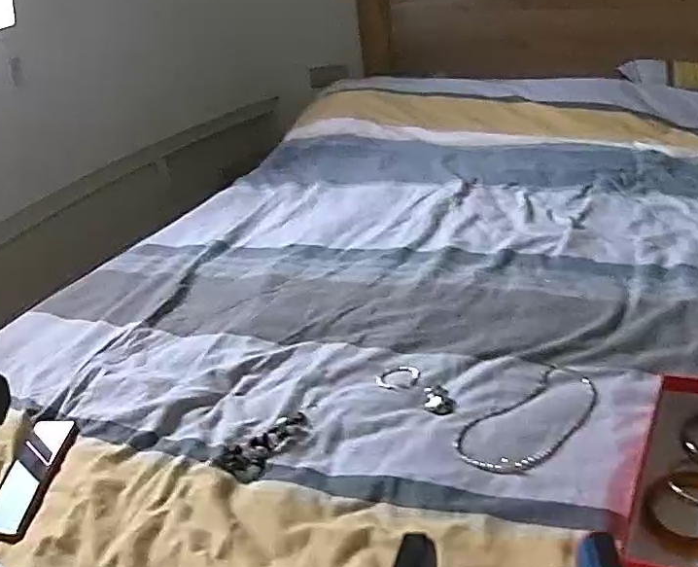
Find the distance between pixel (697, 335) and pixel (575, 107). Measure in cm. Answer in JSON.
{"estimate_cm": 110.0}
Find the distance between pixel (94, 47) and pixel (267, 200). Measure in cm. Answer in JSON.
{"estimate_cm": 94.2}
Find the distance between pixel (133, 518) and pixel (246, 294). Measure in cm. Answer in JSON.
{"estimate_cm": 40.7}
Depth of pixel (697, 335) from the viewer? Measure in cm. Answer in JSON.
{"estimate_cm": 54.6}
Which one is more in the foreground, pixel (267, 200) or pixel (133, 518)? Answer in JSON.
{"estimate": "pixel (133, 518)"}
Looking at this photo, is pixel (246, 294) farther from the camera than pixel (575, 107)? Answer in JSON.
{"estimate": false}
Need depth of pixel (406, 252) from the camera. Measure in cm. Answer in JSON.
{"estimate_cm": 87.0}
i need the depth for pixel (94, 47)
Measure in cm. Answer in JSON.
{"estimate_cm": 163.3}
